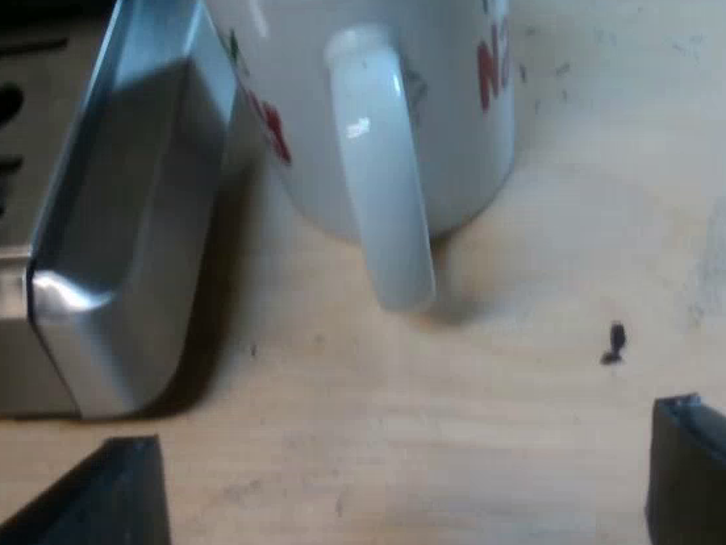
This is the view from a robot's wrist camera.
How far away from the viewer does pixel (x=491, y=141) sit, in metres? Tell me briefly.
Pixel (x=491, y=141) lies at roughly 0.239 m from the camera.
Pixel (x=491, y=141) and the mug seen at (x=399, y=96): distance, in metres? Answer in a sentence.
A straight line from pixel (x=491, y=141) to the mug seen at (x=399, y=96) would be 0.067 m long.
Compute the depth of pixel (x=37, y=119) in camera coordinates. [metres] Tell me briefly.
The scene depth at pixel (x=37, y=119) is 0.234 m.
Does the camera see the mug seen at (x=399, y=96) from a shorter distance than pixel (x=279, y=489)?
Yes
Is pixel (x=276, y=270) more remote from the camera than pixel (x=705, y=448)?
Yes
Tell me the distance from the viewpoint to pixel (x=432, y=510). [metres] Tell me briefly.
Pixel (x=432, y=510) has a depth from the camera of 0.205 m.
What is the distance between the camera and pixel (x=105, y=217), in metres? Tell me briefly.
Pixel (x=105, y=217) sits 0.212 m from the camera.
